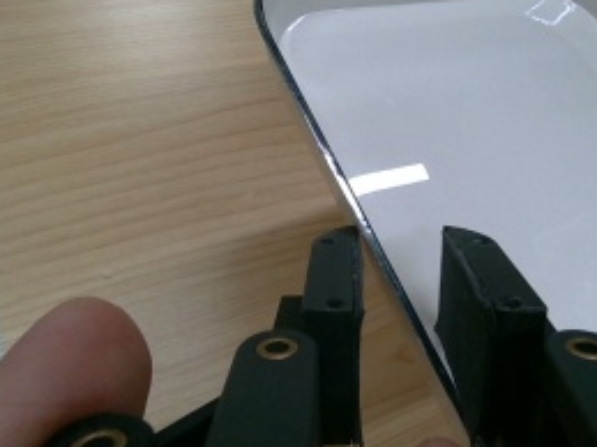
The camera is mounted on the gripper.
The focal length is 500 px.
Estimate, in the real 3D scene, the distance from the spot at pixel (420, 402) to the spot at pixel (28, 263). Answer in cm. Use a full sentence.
The spot at pixel (420, 402) and the spot at pixel (28, 263) are 13.9 centimetres apart.
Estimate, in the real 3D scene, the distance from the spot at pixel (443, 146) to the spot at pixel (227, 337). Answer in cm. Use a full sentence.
The spot at pixel (443, 146) and the spot at pixel (227, 337) are 9.6 centimetres apart.
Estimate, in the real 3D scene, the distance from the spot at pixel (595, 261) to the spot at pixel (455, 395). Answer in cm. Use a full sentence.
The spot at pixel (595, 261) and the spot at pixel (455, 395) are 9.4 centimetres apart.
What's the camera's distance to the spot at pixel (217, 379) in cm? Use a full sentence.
The image puts the spot at pixel (217, 379) at a depth of 16.3 centimetres.
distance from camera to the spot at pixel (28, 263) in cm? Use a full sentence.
From the viewpoint of this photo, the spot at pixel (28, 263) is 17.4 centimetres away.
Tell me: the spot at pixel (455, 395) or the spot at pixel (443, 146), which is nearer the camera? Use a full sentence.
In the comparison between the spot at pixel (455, 395) and the spot at pixel (443, 146), the closer to the camera is the spot at pixel (455, 395).
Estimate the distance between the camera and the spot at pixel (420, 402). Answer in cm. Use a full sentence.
In camera coordinates, the spot at pixel (420, 402) has a depth of 16.9 centimetres.
